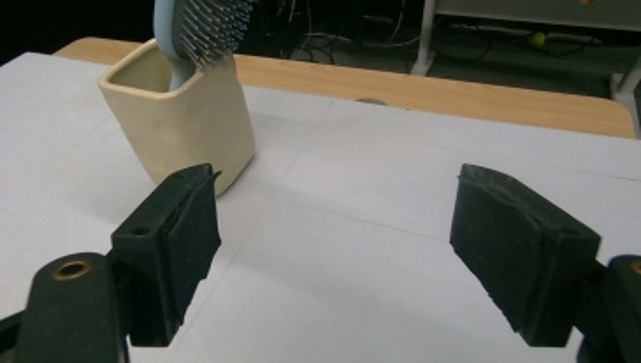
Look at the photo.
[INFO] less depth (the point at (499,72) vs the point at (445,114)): The point at (445,114)
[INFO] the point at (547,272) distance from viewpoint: 7.2 cm
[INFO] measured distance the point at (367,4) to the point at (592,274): 197.1 cm
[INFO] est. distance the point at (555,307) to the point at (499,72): 179.4 cm
